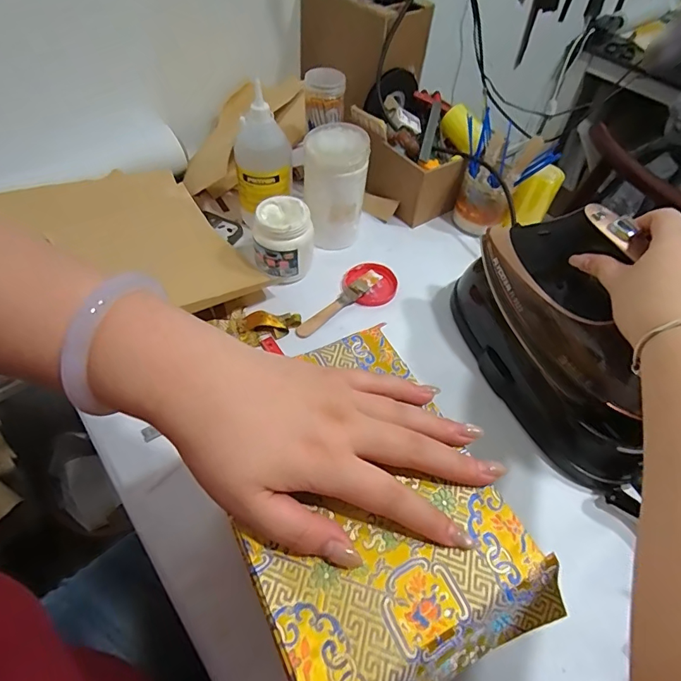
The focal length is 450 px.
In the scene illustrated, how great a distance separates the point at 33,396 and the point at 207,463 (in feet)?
2.727

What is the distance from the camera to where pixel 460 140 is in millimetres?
721

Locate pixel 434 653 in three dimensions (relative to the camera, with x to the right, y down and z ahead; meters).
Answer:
(0.046, 0.152, 0.223)

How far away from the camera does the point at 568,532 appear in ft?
1.427

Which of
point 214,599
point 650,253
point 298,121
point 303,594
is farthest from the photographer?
point 298,121

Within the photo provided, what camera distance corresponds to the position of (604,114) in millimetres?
1504

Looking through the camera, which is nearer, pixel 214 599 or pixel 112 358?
pixel 112 358

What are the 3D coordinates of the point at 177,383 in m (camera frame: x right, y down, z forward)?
(-0.088, 0.023, 0.243)

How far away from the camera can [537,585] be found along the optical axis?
249 millimetres

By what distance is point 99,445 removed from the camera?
1.467 ft

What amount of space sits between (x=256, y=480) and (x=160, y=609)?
0.392 m

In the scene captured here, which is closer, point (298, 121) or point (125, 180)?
point (125, 180)

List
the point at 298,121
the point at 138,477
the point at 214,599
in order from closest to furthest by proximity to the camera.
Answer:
1. the point at 214,599
2. the point at 138,477
3. the point at 298,121

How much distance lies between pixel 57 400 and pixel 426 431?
34.81 inches

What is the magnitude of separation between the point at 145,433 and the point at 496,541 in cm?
35.9

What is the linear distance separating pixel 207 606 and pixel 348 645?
21.7 cm

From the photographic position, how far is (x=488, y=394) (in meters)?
0.512

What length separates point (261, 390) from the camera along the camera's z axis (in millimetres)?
256

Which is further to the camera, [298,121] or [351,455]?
[298,121]

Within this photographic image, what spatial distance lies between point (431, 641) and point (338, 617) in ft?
0.153

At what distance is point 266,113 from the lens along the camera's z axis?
0.556m

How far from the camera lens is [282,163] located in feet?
1.929

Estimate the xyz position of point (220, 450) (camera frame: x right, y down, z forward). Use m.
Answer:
(-0.062, 0.056, 0.233)
